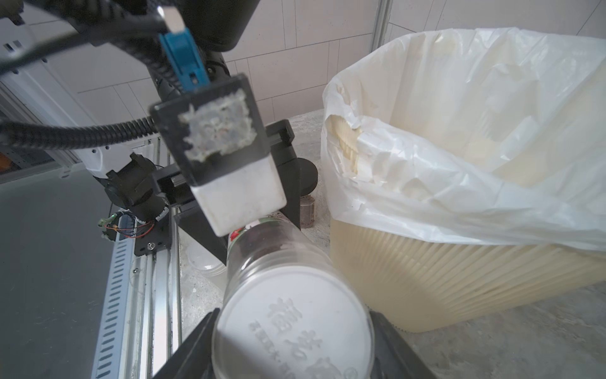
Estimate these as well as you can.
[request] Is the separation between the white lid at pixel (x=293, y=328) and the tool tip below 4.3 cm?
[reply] Yep
